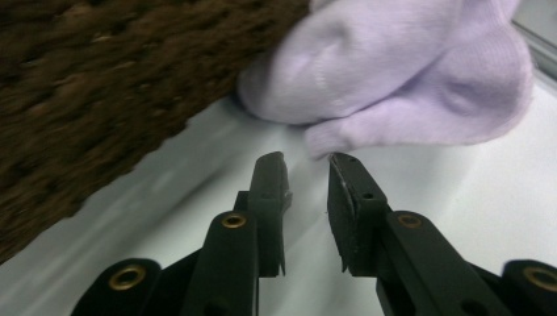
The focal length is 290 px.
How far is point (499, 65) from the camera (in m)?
0.080
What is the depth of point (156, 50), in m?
0.089
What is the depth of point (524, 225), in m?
0.115
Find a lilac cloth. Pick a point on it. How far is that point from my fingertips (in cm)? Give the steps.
Where the fingertips would meet: at (305, 174), depth ≈ 11.2 cm
Lilac cloth: at (393, 71), depth ≈ 10.1 cm
Ahead = object depth − fingertip depth = 10.1 − 11.2 = -1.1 cm
Right of the fingertips ≈ 3.1 cm
Down from the fingertips ≈ -3.7 cm
Total distance = √(ahead² + right² + down²) = √((-1.1)² + 3.1² + (-3.7)²) = 5.0 cm
